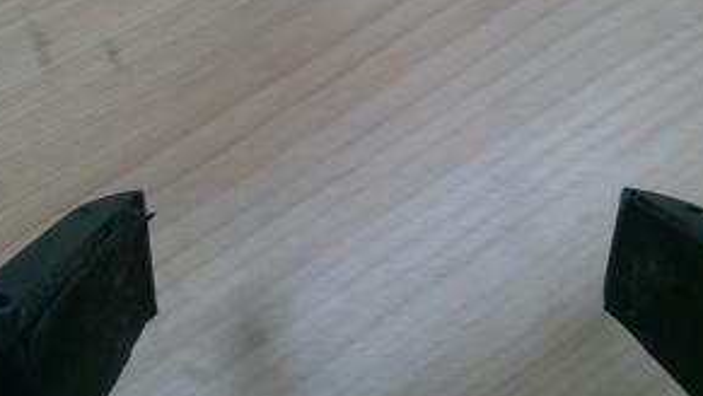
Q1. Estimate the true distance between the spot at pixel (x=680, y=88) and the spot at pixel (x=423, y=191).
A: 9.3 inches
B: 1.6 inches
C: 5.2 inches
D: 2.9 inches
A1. D

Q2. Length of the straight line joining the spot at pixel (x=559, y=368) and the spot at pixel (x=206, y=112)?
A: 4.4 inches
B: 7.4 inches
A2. A

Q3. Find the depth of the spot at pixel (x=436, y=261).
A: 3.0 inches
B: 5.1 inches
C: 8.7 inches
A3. B

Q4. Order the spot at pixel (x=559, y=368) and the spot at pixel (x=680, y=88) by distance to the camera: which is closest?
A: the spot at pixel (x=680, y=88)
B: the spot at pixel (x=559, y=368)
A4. B

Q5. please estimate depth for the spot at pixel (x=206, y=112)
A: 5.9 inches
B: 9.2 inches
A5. A

